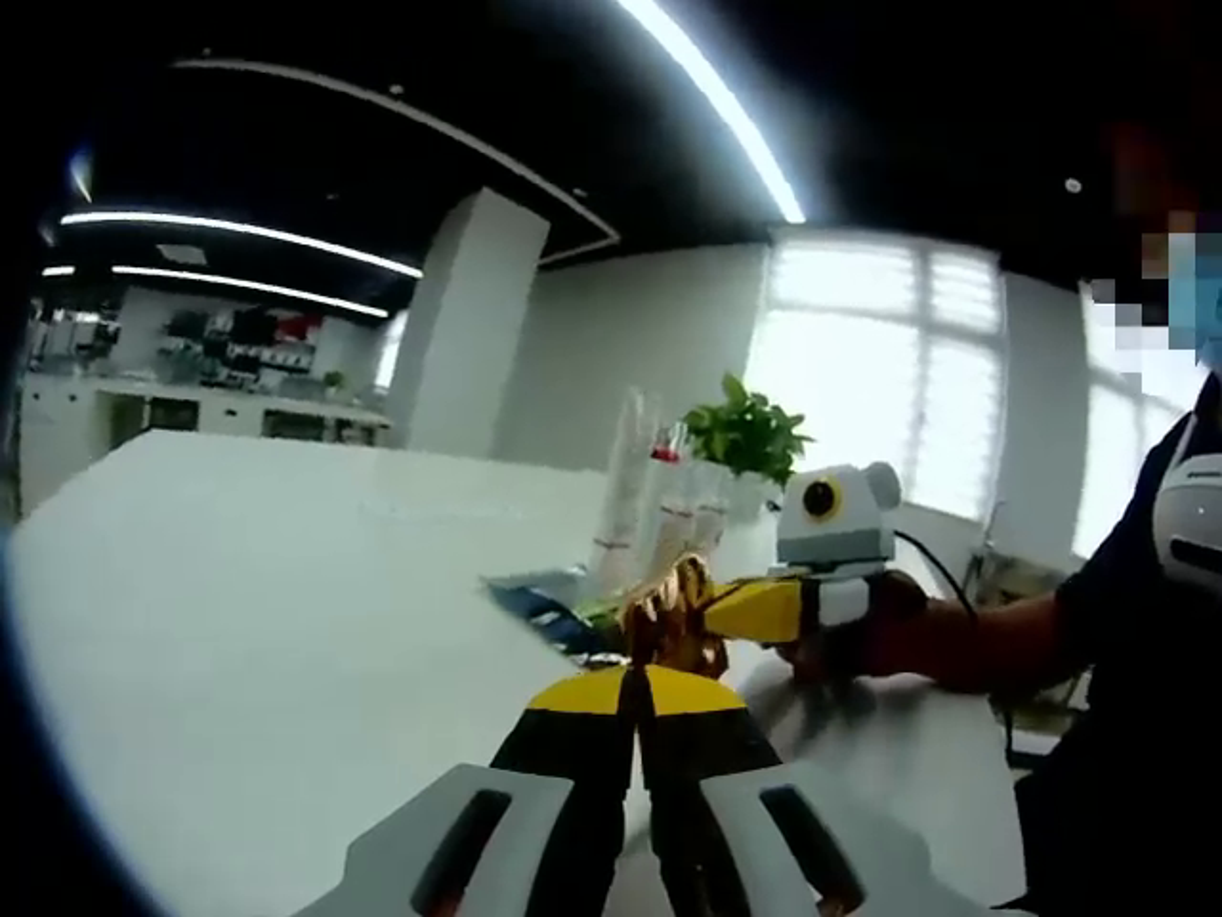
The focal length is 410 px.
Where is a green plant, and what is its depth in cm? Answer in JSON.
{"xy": [749, 430], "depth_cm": 103.6}
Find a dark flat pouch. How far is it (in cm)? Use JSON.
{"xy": [541, 618], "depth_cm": 26.2}
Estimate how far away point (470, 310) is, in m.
2.462
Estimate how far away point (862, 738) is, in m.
0.171
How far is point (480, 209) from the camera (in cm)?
224.9
